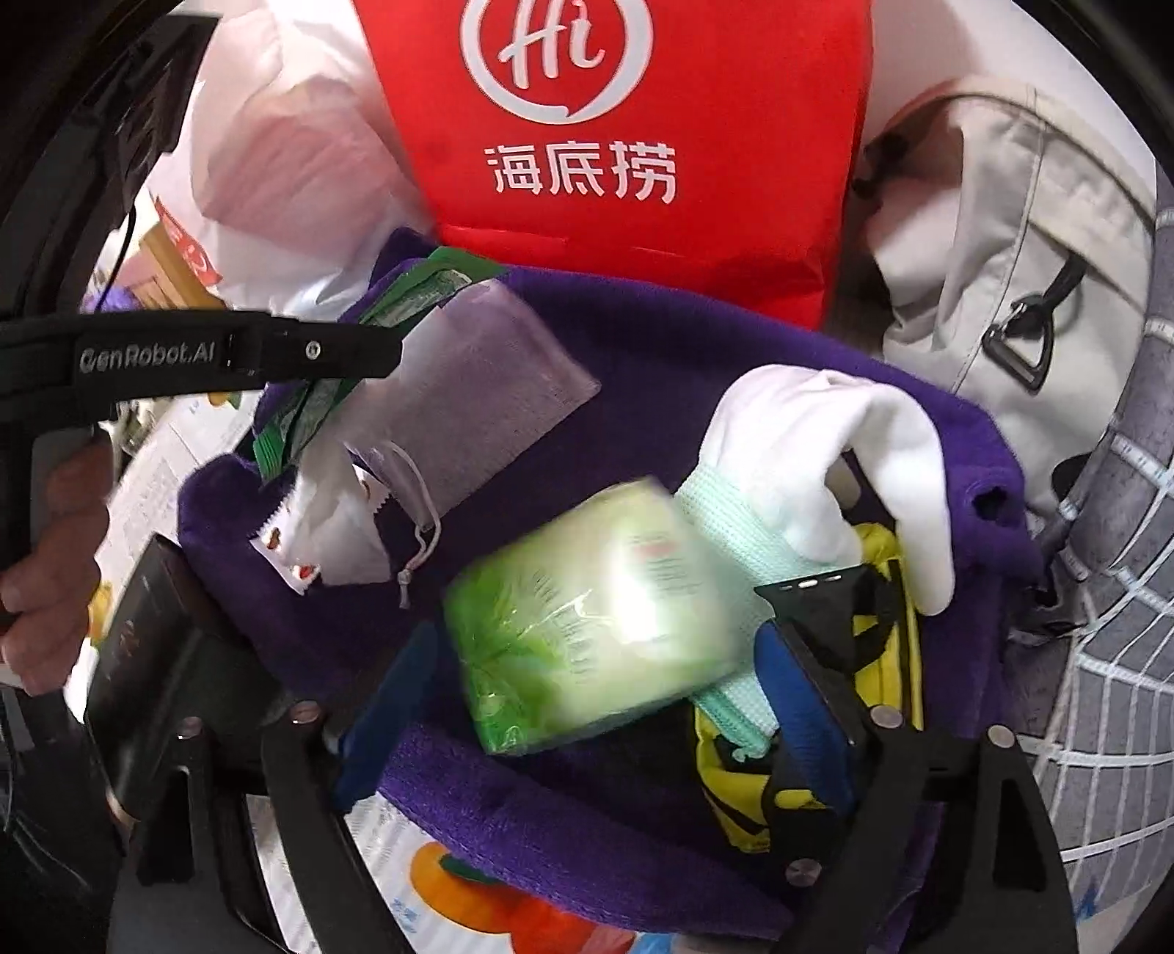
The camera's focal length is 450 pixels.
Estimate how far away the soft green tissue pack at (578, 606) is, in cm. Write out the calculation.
Real span ≈ 5.3 cm
Edge pixels: (544, 527), (629, 721)
Span in the image = √((629 - 544)² + (721 - 527)²) = 212 px
Distance = focal length · real span / span in the image = 450 · 5.3 / 212 = 11.2 cm
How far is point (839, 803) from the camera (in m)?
0.055
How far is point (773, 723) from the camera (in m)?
0.102
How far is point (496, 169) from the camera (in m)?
0.172
